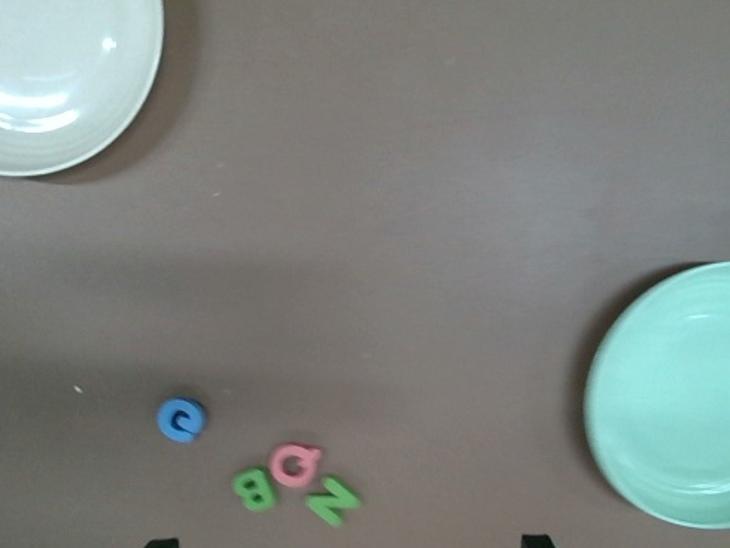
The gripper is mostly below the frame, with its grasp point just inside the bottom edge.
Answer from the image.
Input: Does reaching the mint plate at (x=720, y=396) mean moving the hand left or right?
Output: right
Input: Distance and direction, both horizontal and vertical, from the gripper's aim to the cream plate at (x=29, y=67)? I need it in inches. Round it.
Output: 9 inches to the left; 8 inches up
Input: Would the mint plate at (x=720, y=396) remain out ahead of the end effector after it moves 16 inches forward?
Output: no
Input: Given the gripper's current pointing direction, how far ahead of the fingertips is the cream plate at (x=29, y=67)? I need it in inches. Round it.
Output: 9 inches
